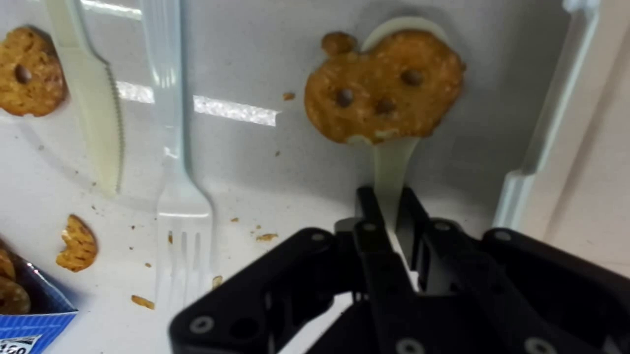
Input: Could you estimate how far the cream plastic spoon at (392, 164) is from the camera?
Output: roughly 16.2 cm
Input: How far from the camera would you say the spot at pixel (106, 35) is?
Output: roughly 14.4 cm
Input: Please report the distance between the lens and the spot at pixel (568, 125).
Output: roughly 15.3 cm
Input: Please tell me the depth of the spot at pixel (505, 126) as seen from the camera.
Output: roughly 15.5 cm
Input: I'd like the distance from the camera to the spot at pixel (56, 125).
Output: roughly 16.0 cm
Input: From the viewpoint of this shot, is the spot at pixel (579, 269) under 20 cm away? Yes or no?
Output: yes
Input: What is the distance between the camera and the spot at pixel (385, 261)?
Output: roughly 9.9 cm
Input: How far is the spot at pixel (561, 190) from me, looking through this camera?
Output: roughly 16.5 cm
